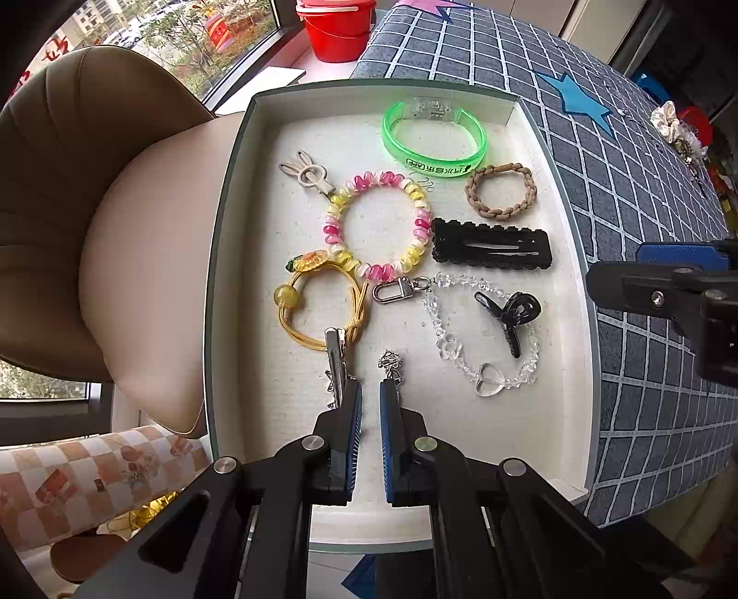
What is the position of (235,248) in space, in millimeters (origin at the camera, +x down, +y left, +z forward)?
(-40, 82, 153)

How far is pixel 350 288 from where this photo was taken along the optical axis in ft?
0.514

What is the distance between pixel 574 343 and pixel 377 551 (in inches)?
6.46

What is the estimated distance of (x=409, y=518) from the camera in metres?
0.135

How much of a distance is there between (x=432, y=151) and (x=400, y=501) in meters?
0.205

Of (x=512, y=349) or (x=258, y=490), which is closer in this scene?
(x=258, y=490)

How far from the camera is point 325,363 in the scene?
15.4cm

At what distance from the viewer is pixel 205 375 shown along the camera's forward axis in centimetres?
12.1

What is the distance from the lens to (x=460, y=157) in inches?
6.95

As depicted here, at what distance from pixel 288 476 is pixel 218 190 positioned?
371 mm

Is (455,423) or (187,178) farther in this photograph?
(187,178)

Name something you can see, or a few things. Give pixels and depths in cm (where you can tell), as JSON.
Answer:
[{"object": "clear bead chain", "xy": [460, 355]}, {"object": "silver chain", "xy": [391, 363]}, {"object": "tray", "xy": [230, 257], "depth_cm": 14.9}]

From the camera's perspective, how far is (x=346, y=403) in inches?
4.03

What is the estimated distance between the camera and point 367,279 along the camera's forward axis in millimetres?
156

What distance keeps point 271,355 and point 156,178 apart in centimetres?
42.1

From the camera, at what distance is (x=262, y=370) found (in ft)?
0.505

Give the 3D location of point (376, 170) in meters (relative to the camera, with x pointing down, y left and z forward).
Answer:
(-0.097, -0.003, 0.173)

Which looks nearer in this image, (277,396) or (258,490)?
(258,490)
